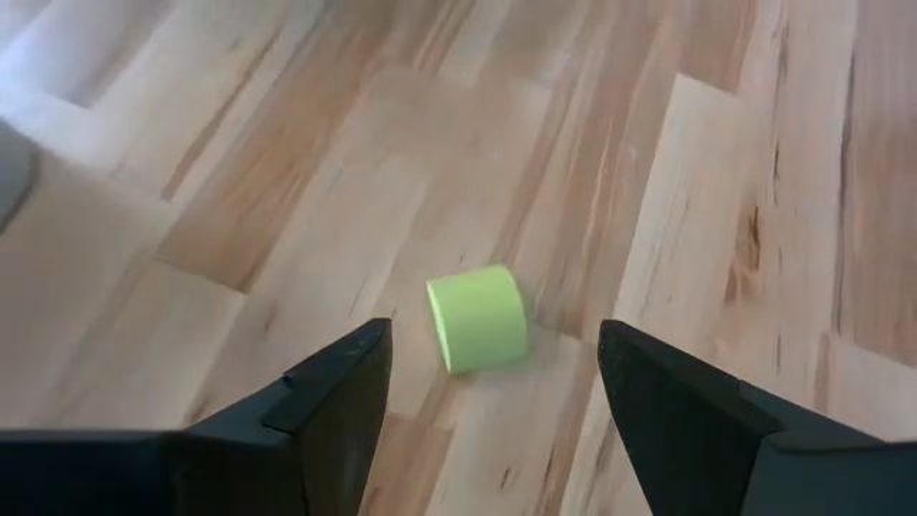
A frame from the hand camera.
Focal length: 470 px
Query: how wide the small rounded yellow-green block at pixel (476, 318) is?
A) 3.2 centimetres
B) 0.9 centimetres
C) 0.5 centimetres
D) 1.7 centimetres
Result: A
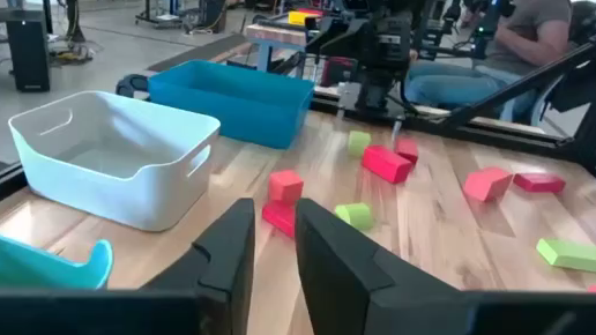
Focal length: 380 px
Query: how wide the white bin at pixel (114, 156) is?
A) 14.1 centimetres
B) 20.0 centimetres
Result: B
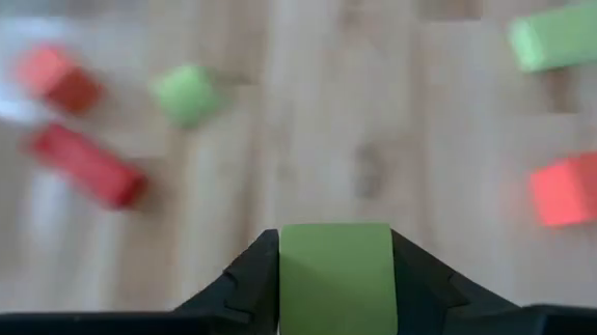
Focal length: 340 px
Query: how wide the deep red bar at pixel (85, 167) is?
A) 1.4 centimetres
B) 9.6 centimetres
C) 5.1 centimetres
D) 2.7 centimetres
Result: D
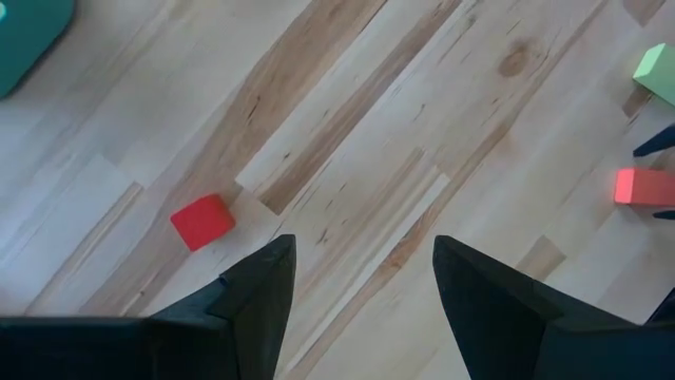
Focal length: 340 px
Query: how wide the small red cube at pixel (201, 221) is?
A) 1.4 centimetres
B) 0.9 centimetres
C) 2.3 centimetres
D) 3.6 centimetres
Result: D
